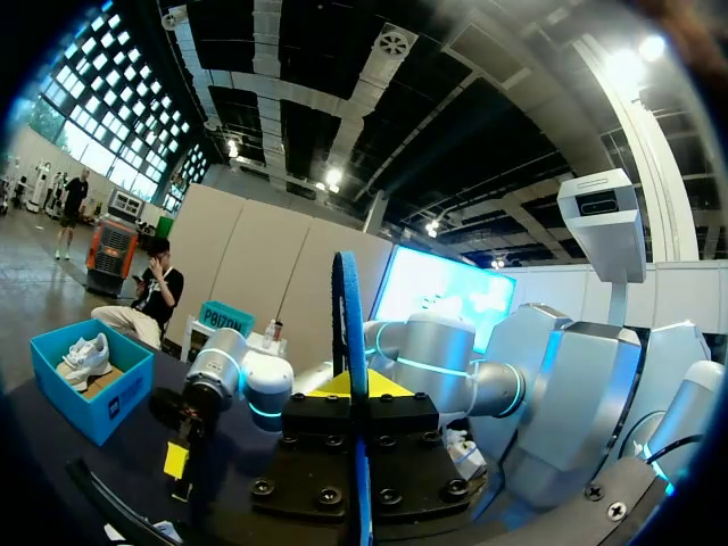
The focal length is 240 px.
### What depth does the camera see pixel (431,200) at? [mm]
6357 millimetres

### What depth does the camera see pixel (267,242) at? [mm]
2190 millimetres

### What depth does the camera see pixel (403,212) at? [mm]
7283 millimetres

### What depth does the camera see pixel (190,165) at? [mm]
5618 millimetres

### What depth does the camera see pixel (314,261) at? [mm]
2208 millimetres

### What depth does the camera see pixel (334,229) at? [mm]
2227 millimetres

